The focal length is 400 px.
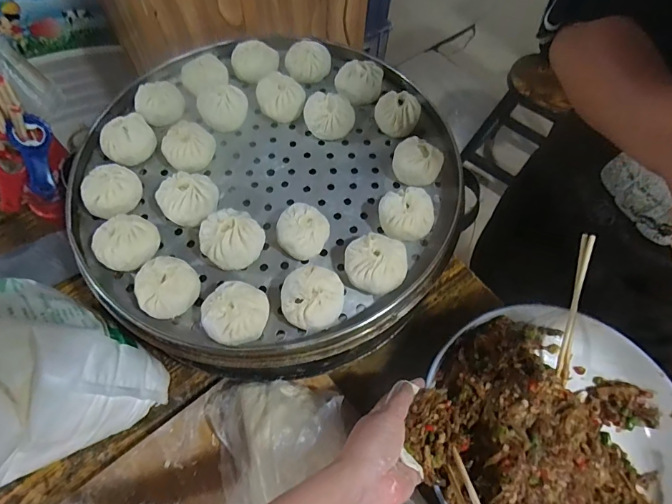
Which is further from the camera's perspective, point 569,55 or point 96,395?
point 96,395

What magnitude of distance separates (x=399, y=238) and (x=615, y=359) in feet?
1.077

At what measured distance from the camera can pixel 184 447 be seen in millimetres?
482

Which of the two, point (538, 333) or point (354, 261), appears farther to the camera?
point (538, 333)

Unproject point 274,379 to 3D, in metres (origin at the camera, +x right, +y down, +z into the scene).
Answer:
(-0.075, 0.156, 0.485)

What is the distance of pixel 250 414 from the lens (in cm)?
45.2

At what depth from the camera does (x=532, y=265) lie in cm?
62.3

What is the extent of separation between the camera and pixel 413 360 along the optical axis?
0.574m

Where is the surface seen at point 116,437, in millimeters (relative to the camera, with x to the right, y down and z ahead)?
(-280, 236, 507)

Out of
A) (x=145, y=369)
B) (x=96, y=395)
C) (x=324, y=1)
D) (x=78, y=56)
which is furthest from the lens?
(x=324, y=1)

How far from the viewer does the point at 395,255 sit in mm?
431

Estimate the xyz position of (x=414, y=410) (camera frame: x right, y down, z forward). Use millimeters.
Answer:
(85, 173, 435)

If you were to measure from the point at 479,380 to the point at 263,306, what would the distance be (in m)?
0.261

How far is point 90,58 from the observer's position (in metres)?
0.878

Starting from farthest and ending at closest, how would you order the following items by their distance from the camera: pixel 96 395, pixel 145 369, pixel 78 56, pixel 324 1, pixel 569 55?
pixel 324 1, pixel 78 56, pixel 145 369, pixel 96 395, pixel 569 55

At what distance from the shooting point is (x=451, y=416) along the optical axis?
44.2 centimetres

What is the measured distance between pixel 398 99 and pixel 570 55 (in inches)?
7.76

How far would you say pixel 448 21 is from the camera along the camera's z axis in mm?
2199

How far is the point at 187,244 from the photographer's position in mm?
480

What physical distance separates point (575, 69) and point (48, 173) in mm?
621

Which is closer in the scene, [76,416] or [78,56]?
[76,416]

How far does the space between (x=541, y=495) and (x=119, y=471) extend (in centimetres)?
46.6

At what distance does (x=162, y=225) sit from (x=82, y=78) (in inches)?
25.95
